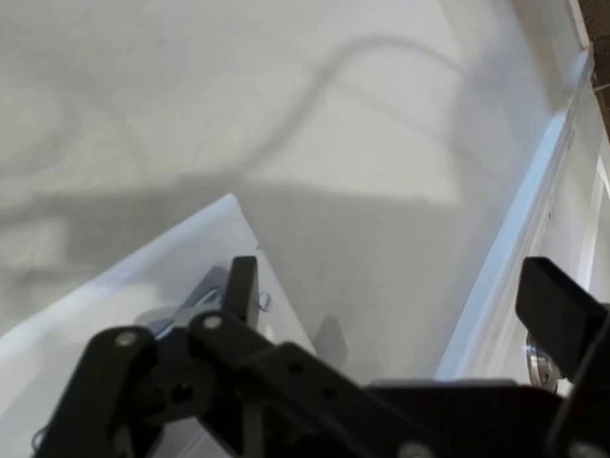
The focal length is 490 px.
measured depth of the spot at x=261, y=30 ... 0.215 m
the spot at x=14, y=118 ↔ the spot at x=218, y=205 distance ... 0.067 m
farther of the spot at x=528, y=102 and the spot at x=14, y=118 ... The spot at x=528, y=102
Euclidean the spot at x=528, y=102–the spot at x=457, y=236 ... 0.332 m
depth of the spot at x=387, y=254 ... 0.260 m
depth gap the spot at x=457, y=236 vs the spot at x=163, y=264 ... 0.190 m
